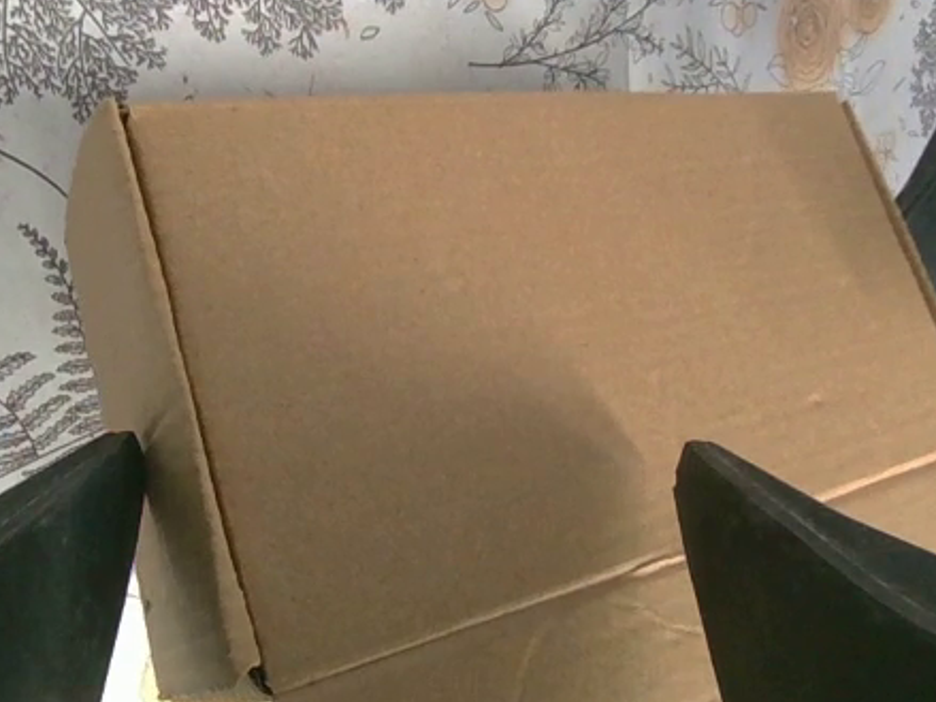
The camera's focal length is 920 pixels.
Question: Left/right offset of the box at pixel (x=436, y=295) with respect to the end effector in centimeters?
Answer: Right by 0.3 cm

Question: Along the approach vector, what's the offset from the TCP to the box at pixel (x=436, y=295) in centimeters?
Answer: 2.1 cm

